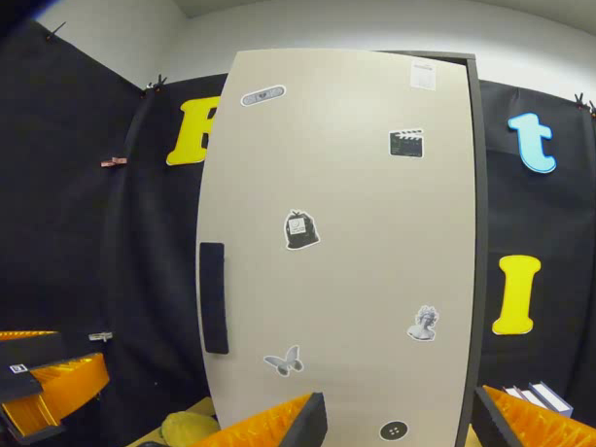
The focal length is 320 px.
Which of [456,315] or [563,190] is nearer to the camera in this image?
[456,315]

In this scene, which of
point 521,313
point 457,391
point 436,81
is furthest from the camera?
point 521,313

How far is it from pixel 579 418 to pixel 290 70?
1.399 meters

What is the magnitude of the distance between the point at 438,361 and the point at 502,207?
29.16 inches

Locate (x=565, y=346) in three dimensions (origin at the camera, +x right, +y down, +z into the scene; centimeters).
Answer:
(88.7, 47.6, 68.6)

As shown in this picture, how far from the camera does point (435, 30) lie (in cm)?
104.2

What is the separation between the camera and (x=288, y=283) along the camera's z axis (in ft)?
1.171

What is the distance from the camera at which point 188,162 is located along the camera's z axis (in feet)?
3.502

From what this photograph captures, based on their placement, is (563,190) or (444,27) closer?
(563,190)

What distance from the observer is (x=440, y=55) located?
15.41 inches

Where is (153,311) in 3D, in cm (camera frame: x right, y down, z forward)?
(-52.8, 31.8, 97.2)

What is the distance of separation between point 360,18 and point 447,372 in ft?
5.265

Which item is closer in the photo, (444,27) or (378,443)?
(378,443)

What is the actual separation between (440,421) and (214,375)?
318 mm

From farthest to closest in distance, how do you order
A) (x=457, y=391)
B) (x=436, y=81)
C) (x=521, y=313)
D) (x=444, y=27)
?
1. (x=444, y=27)
2. (x=521, y=313)
3. (x=436, y=81)
4. (x=457, y=391)

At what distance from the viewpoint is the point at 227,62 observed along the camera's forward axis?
1.143 m

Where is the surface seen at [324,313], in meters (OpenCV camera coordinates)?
(0.028, 0.119, 0.350)

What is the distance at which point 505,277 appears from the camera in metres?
0.796

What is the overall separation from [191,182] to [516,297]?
1.182 m

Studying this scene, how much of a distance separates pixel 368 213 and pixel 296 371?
0.780ft

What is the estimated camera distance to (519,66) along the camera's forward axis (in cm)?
91.3

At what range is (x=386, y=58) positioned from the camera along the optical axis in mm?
388

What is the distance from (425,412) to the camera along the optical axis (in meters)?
0.320
